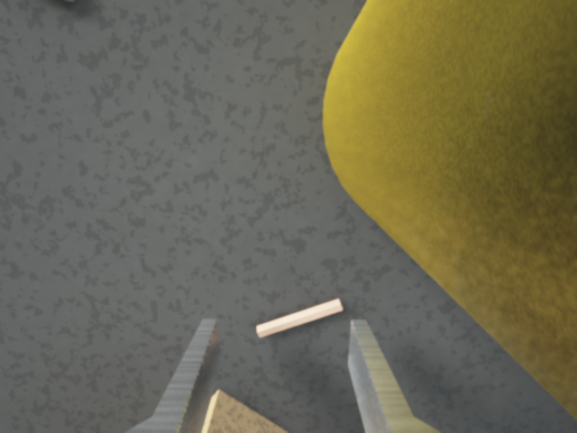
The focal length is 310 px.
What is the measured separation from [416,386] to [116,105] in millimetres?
169

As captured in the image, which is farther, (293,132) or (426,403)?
(426,403)

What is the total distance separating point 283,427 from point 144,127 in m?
0.144

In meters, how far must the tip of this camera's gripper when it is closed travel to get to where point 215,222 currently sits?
0.051

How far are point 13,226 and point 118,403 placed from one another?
0.090m

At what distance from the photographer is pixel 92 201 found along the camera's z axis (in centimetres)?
11.7

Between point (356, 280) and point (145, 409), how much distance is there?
11.5cm

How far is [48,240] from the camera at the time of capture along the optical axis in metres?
0.122

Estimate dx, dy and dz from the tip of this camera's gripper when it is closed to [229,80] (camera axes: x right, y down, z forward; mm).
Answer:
(-19, -90, 3)

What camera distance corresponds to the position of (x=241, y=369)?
0.447ft

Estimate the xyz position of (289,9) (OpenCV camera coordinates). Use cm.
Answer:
(0.0, -6.8, 10.1)

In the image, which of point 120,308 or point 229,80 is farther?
point 120,308

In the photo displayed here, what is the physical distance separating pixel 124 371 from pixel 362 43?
0.156m

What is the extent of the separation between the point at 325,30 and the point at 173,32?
0.168ft

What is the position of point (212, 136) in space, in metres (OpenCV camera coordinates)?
(-0.028, -0.029, 0.111)

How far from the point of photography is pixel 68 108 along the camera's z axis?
0.358 feet

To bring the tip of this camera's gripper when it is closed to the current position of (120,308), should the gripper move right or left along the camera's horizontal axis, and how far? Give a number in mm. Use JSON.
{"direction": "left", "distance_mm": 70}

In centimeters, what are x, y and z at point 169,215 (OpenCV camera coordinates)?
(-4.6, -0.1, 11.9)

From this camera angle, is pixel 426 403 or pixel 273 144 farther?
pixel 426 403

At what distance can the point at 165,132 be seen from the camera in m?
0.111

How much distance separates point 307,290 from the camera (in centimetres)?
12.6

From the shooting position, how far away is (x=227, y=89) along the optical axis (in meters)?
0.107

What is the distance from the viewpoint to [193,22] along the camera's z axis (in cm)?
10.2

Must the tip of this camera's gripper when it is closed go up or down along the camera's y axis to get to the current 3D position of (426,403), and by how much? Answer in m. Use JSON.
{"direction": "down", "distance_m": 0.043}

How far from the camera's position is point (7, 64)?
0.346ft
